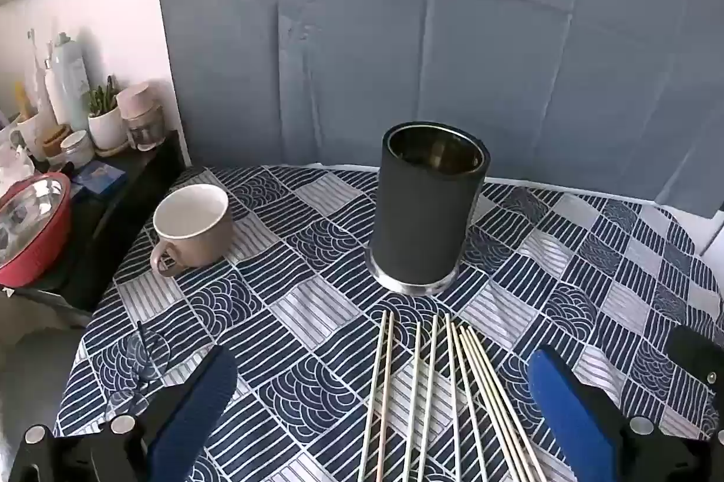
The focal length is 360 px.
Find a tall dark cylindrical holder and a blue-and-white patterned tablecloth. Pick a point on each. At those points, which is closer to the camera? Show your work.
Tall dark cylindrical holder: pixel (428, 206), depth ≈ 33.8 cm
Blue-and-white patterned tablecloth: pixel (288, 311), depth ≈ 38.8 cm
Comparison: 33.8 < 38.8
Closer: tall dark cylindrical holder
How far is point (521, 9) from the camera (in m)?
0.38
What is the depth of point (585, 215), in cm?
56.5
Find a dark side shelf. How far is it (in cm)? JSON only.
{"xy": [105, 211], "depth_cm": 38.2}
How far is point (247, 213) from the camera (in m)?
0.50
